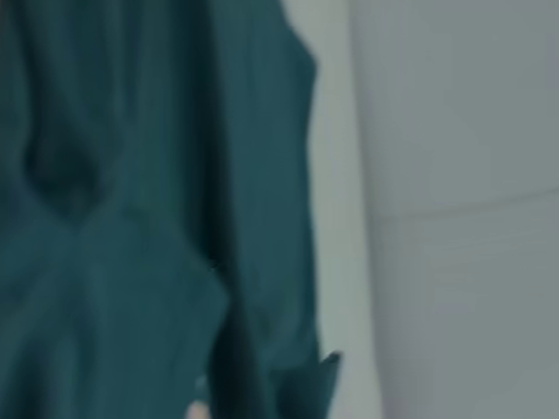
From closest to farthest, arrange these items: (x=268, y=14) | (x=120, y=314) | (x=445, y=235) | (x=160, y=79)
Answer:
(x=120, y=314) < (x=160, y=79) < (x=268, y=14) < (x=445, y=235)

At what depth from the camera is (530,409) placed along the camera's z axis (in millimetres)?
1023

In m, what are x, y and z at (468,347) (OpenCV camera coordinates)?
(0.192, 0.141, 1.072)

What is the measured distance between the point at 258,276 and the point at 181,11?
0.15 meters

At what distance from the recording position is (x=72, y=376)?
285 mm

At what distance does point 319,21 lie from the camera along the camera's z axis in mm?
1047

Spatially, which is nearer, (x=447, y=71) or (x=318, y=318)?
(x=318, y=318)

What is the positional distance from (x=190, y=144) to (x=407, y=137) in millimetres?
772

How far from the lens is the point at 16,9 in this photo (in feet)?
1.04

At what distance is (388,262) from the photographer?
1.15 metres

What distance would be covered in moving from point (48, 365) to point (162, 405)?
0.09m

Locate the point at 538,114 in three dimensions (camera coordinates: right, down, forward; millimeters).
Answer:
(288, -105, 1188)

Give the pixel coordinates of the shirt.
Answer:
[106,386]

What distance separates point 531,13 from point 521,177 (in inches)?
8.76

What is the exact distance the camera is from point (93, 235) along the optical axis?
0.31 m

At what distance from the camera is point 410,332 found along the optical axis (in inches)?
43.20

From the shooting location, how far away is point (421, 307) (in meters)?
1.11

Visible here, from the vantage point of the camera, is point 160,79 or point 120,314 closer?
point 120,314
